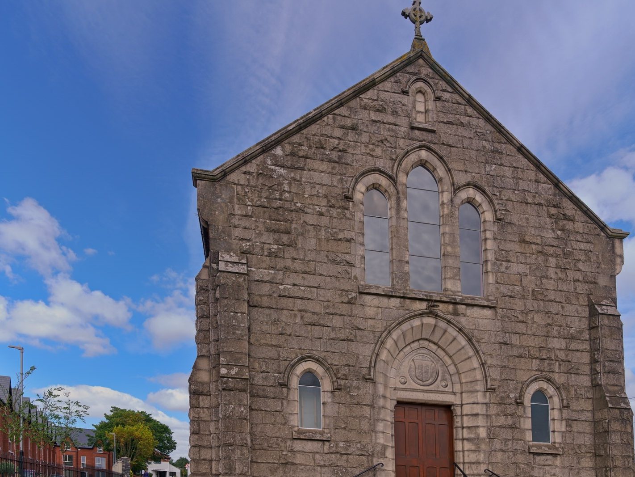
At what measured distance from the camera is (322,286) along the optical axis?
51.1 feet

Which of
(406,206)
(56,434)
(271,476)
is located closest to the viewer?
(271,476)

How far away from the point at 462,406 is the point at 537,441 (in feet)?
6.00

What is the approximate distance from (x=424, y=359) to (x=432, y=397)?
806mm

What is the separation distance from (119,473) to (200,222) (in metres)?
20.0

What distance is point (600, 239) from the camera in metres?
18.2

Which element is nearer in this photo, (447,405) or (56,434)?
(447,405)

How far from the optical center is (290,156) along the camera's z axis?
635 inches

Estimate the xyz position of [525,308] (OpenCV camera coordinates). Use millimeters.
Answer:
(4572, 1539, 17000)

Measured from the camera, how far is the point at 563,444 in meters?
16.5

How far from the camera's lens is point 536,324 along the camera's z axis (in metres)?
17.0

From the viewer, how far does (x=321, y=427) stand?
1491 cm

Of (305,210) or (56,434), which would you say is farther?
(56,434)

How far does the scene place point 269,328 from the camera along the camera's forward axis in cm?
1496

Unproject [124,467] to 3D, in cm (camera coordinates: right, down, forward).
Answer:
(-1282, 1520, 5141)

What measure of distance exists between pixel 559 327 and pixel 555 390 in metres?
1.41

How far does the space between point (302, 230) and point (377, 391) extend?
357cm

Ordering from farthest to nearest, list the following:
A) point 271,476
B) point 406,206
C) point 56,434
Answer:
point 56,434
point 406,206
point 271,476

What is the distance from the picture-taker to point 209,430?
14219 millimetres

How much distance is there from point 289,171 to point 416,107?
12.1ft

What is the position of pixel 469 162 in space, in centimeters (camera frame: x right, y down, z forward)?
(344, -172, 1758)

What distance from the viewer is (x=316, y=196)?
16.1 metres
